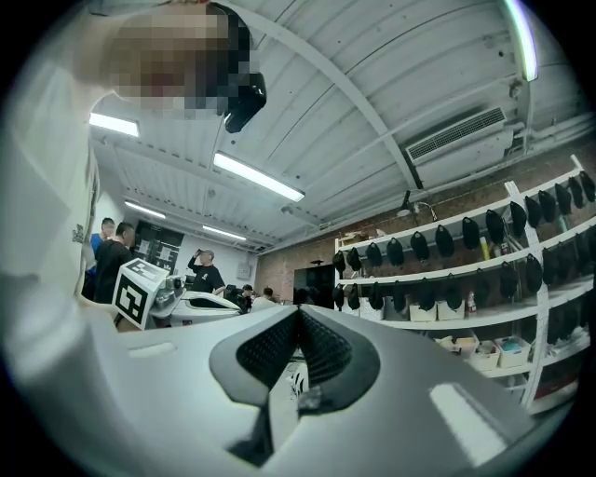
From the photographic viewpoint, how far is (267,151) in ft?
5.16

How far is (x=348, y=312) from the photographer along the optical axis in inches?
55.64

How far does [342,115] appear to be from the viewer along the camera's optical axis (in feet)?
3.55

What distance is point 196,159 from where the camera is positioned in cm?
164.6

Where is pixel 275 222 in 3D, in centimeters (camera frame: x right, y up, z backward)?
(-66.6, 35.5, -343.9)

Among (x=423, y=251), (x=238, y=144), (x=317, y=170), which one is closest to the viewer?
(x=423, y=251)

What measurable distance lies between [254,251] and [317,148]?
14.239ft

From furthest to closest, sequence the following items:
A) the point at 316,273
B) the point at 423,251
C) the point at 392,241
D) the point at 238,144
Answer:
the point at 316,273 → the point at 238,144 → the point at 392,241 → the point at 423,251

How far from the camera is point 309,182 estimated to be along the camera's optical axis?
205.0 centimetres

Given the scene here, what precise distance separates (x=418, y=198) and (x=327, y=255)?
72.36 inches

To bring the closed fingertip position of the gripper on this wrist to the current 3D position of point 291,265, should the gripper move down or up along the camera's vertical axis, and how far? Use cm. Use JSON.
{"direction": "down", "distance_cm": 72.6}

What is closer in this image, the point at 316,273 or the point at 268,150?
the point at 268,150

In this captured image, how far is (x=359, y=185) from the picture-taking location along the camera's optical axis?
6.595ft

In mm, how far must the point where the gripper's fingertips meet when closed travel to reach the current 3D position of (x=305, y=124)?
1648

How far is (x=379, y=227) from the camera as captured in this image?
2014mm

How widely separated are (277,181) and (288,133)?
55.8 cm

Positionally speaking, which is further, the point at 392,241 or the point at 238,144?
the point at 238,144

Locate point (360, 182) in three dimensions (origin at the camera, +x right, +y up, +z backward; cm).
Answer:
(88.5, 81.6, -193.8)

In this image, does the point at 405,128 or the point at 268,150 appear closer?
the point at 405,128

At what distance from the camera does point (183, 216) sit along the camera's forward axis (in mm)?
2943

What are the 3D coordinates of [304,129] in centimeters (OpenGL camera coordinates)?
(3.2, 113.6, -128.4)

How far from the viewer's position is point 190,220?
306.9 cm

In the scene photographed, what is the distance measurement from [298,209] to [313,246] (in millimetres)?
928

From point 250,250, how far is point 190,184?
3165 millimetres

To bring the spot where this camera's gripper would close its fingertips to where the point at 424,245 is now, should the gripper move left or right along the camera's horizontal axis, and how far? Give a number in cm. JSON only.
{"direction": "right", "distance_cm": 102.6}

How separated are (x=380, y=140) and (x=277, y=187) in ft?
4.15

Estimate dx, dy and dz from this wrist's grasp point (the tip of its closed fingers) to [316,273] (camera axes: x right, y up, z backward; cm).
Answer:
(23.8, -54.8, -211.6)
